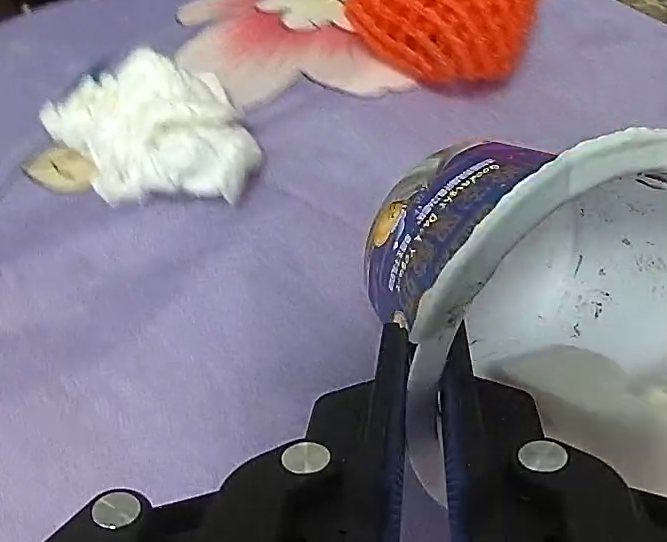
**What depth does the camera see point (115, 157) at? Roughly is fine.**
21 centimeters

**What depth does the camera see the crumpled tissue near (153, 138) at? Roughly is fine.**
21 centimeters

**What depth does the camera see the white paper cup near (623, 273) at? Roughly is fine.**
14 centimeters

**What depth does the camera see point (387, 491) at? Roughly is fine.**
8 centimeters

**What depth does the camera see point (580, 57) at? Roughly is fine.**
25 centimeters

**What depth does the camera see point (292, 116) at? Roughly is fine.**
24 centimeters

